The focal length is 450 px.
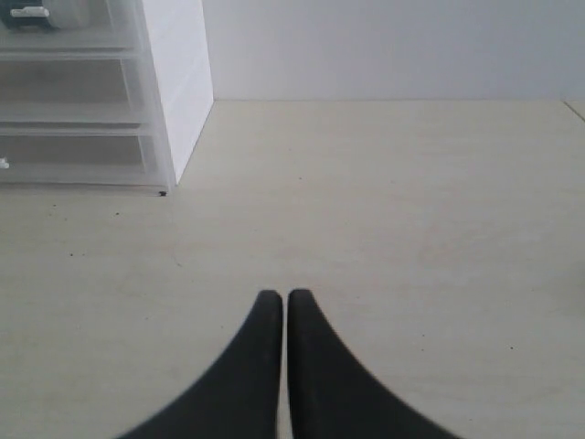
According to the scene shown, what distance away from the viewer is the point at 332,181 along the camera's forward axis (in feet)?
1.62

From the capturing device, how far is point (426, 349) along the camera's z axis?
1.034 ft

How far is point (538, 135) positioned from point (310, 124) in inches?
11.33

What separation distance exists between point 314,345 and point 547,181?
1.582 ft

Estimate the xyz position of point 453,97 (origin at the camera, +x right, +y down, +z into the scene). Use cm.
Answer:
(23.5, -15.0, 65.7)

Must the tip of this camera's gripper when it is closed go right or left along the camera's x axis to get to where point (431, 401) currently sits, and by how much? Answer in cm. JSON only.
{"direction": "right", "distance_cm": 8.8}

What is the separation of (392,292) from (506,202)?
0.593 feet

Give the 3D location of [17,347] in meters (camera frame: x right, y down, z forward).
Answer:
(-0.195, 0.104, 0.325)

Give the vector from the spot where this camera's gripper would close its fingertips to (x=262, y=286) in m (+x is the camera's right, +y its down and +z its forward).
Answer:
(-0.023, 0.038, 0.247)

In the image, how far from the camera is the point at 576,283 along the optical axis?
0.36 metres

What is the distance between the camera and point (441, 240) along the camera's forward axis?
41.0cm

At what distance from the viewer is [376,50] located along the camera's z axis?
0.62 meters

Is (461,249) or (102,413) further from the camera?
(461,249)

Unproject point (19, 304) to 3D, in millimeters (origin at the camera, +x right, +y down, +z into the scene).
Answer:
(-213, 81, 357)

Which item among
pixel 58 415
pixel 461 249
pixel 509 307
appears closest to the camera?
pixel 58 415

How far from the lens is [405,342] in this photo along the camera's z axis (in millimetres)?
320

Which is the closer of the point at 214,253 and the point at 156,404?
the point at 156,404

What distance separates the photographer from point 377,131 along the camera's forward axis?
59.0 centimetres

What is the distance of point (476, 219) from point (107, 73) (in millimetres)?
373

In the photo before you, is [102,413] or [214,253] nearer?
[102,413]

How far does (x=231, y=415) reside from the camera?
0.06 m

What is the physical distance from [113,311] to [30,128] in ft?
0.71

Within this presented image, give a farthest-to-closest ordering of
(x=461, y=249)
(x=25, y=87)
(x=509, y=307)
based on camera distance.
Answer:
(x=25, y=87), (x=461, y=249), (x=509, y=307)

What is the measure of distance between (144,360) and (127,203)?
0.20 m

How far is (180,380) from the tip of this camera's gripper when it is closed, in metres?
0.21

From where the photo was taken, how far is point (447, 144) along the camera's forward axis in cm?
55.7

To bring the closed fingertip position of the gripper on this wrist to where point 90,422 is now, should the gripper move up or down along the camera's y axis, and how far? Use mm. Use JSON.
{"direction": "down", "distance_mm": 104}
